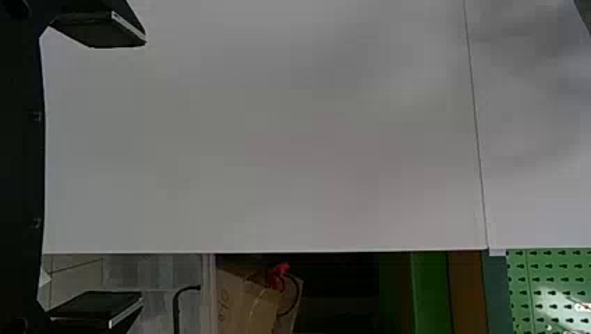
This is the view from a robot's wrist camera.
- farther from viewpoint point (206, 285) vs point (480, 155): point (206, 285)
- farther from viewpoint point (188, 297) vs point (399, 159): point (188, 297)
- farther from viewpoint point (81, 93) vs point (574, 92): point (81, 93)
